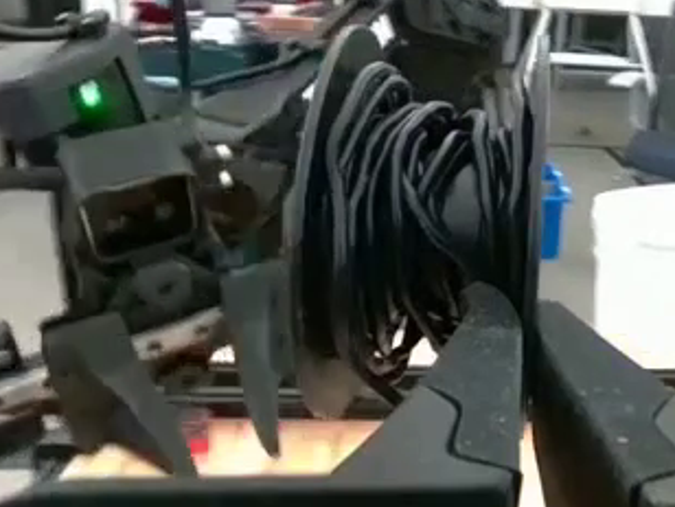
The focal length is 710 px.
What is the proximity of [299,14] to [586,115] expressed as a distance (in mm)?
3382

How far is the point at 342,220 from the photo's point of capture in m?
0.121

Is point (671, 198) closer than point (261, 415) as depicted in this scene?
No

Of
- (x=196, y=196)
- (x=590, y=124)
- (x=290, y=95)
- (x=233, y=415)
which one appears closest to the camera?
(x=196, y=196)

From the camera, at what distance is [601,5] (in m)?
4.507

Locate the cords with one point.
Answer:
(413, 235)

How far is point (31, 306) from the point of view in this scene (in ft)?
8.676

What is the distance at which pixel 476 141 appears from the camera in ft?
0.391

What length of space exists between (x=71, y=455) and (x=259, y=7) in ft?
7.516

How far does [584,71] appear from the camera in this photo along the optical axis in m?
5.069

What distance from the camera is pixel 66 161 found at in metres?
0.311

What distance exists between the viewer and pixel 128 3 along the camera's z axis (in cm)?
373.3

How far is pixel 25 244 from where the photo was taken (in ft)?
10.366

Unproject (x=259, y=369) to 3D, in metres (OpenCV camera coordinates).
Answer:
(-0.029, 0.045, 0.293)

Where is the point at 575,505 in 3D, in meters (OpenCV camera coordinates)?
(0.026, 0.027, 0.075)

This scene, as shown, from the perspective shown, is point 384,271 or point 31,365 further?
point 31,365

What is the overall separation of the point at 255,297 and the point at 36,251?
9.864 ft

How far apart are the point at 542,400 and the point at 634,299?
72.32 inches
